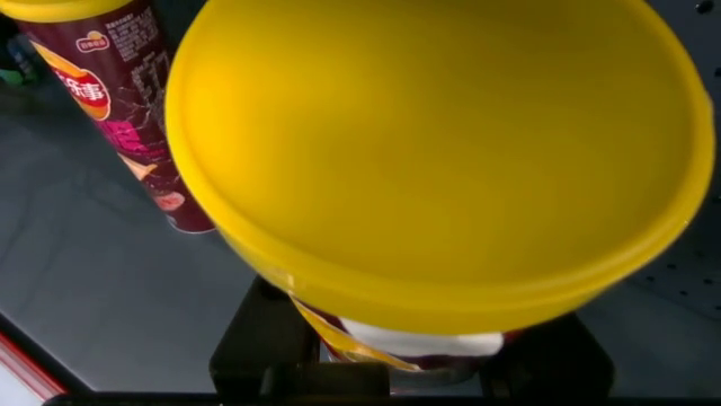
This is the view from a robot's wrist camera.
Input: Which has the larger depth value, the point at column 52, row 369 or the point at column 58, row 29?
Output: The point at column 52, row 369.
Input: What distance separates the point at column 706, row 298 from the point at column 52, row 369 in millimeters?
Output: 474 millimetres.
Input: How far off is the point at column 180, row 220 from whoever took this picture in millimeters?
Output: 291 millimetres.
